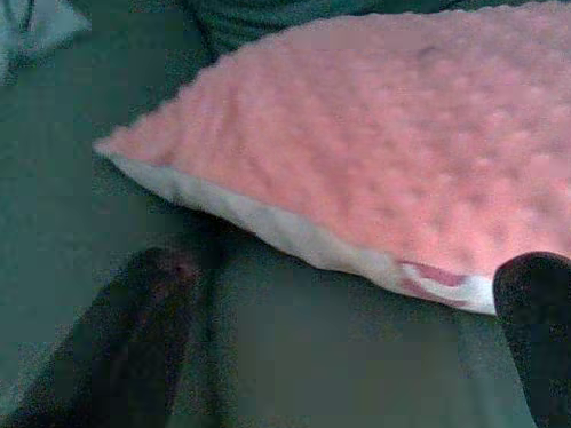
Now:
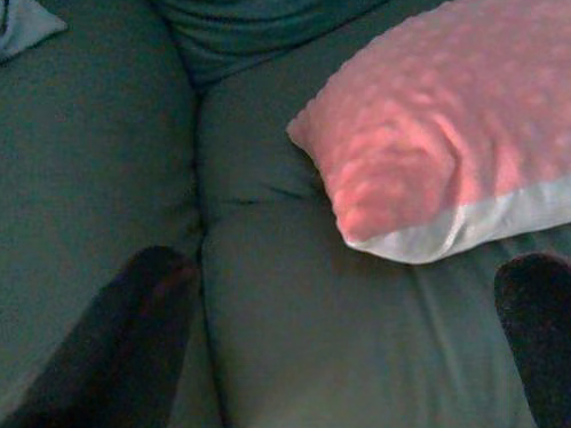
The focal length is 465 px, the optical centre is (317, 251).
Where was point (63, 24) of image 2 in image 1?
[89, 24]
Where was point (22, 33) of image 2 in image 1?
[45, 33]
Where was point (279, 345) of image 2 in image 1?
[294, 407]
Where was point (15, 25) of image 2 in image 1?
[38, 26]
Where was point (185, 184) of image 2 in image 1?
hidden
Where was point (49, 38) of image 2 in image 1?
[74, 38]
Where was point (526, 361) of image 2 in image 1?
on the gripper
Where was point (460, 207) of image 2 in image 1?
hidden
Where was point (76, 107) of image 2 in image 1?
[91, 115]
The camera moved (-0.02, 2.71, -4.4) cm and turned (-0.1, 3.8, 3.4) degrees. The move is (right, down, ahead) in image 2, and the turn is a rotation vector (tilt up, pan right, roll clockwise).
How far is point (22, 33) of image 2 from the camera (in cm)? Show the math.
Same point in image 1: (45, 33)
Lens distortion: too large to triangulate
Estimated depth ≈ 44.1 cm
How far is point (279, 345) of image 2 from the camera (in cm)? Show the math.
Same point in image 1: (294, 407)
Lens distortion: small
With the camera's turn undone = (294, 407) rotated by (0.1, -3.8, -3.4) degrees = (272, 409)
Disparity in y = 409 - 345 = 64 px
Pixels from centre = 409 - 251 = 158 px
Depth = (focal length · move down - pixels from centre · move ahead) / disparity = (465 · 2.71 - 158 · (-4.4)) / 64 = (1260.15 - (-695.2)) / 64 = 1955.35 / 64 = 30.6 cm
